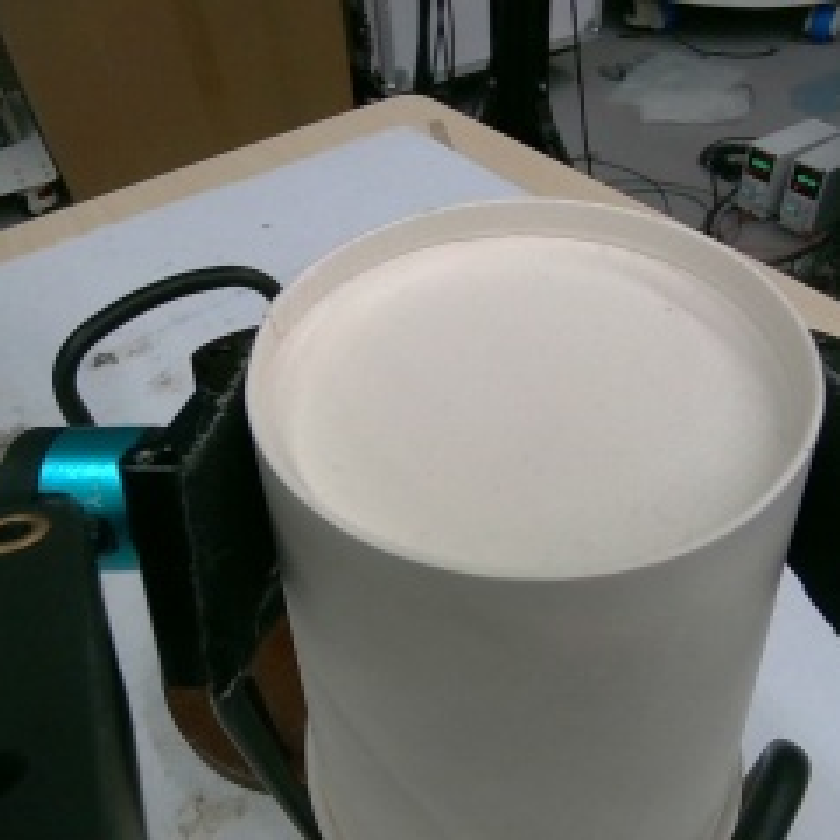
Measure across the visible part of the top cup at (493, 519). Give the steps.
Real span ≈ 5.1 cm
Edges: (274, 519), (792, 519)
Apparent span = 792 - 274 = 518 px
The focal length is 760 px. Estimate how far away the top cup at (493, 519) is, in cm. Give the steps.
Distance = focal length * real span / apparent span = 760 * 5.1 / 518 = 7.5 cm
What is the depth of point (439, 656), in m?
0.072
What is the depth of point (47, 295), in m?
0.446
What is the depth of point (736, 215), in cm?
177.1
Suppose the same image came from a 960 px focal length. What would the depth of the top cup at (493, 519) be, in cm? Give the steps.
Distance = focal length * real span / apparent span = 960 * 5.1 / 518 = 9.5 cm
